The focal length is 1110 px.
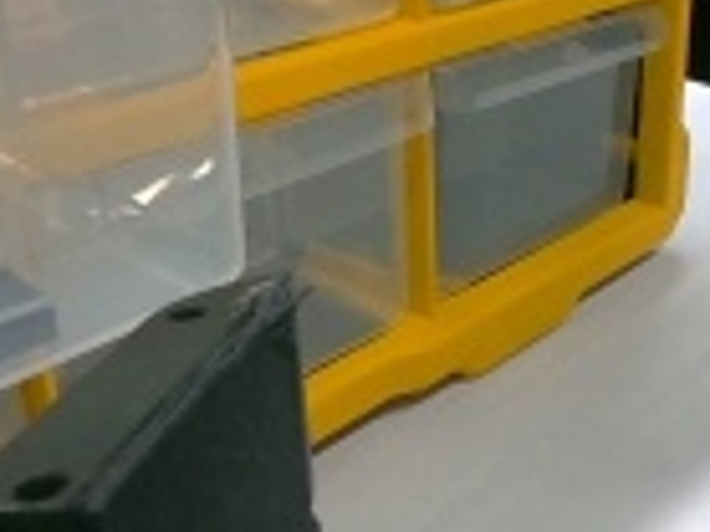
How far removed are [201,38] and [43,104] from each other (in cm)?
2.3

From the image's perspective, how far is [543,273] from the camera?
1.255 ft

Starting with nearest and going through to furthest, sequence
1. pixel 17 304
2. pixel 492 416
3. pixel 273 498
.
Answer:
pixel 273 498, pixel 17 304, pixel 492 416

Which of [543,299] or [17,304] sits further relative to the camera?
[543,299]

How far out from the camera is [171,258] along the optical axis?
0.558 feet

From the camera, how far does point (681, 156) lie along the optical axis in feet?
1.395

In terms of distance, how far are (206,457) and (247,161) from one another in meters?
0.203

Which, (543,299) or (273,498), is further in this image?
(543,299)

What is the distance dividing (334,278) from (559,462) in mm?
85

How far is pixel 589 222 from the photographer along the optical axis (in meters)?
0.414

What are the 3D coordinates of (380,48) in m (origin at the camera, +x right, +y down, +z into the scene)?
(0.008, -0.058, 0.303)

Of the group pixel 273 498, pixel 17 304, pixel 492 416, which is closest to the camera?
pixel 273 498

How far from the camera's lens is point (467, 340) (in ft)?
1.173

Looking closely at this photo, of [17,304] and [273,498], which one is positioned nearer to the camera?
[273,498]

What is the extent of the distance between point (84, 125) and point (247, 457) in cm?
7.3

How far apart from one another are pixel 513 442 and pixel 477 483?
0.88 inches

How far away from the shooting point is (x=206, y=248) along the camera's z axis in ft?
0.571

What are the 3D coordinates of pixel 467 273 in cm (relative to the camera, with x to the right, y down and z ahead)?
(3.8, 0.3, 37.1)

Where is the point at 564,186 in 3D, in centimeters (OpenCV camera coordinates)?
(7.6, -2.9, 39.9)

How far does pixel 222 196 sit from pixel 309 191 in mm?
143

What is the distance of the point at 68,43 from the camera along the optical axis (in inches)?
5.73

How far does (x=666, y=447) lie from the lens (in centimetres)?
32.9

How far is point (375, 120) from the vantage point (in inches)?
12.12
